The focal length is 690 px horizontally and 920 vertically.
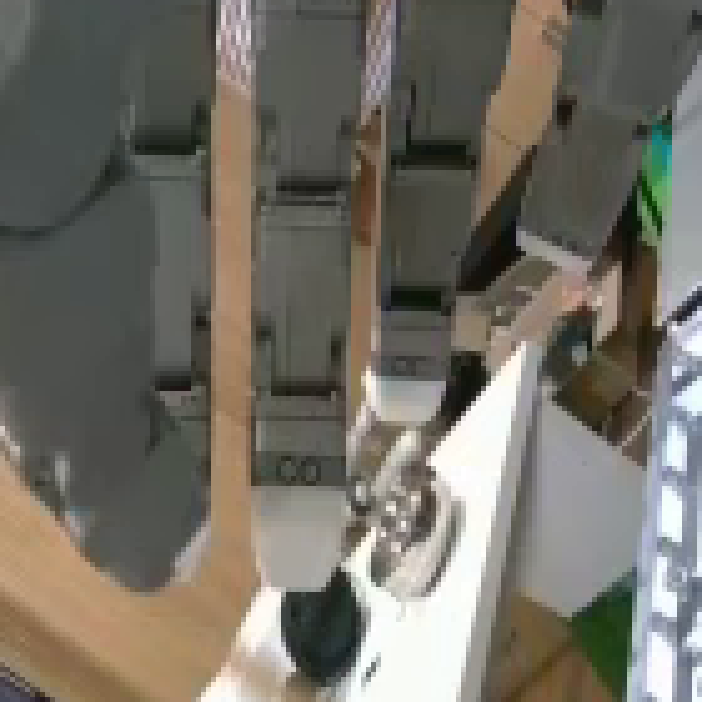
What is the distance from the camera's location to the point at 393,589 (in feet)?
2.26

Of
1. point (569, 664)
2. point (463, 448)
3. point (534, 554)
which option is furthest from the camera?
point (569, 664)

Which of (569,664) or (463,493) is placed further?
(569,664)

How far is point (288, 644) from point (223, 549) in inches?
68.21

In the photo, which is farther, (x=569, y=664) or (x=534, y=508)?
(x=569, y=664)

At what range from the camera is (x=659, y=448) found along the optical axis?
12.11 inches

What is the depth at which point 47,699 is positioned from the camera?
2.486 feet

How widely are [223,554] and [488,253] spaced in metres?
1.26

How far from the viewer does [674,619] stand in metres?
0.26

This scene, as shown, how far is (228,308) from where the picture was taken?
3.19 metres

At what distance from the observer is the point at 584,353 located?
1.98 metres

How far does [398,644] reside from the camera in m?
0.71

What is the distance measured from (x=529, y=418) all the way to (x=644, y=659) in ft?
1.40

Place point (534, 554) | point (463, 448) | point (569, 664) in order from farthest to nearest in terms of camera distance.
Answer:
1. point (569, 664)
2. point (463, 448)
3. point (534, 554)

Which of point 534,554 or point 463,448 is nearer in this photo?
point 534,554

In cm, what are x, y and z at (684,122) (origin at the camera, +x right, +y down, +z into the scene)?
(19.4, -10.0, 42.6)

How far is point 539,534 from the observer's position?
2.169 feet

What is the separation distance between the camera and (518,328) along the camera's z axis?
2.33 meters

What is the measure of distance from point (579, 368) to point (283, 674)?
1.32 m

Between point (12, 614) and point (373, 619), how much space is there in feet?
6.48

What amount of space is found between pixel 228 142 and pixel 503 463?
3.04 m

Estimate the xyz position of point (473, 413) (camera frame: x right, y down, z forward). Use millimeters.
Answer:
(136, 53, 785)

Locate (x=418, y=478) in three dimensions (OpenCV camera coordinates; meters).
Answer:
(0.069, 0.100, 0.717)
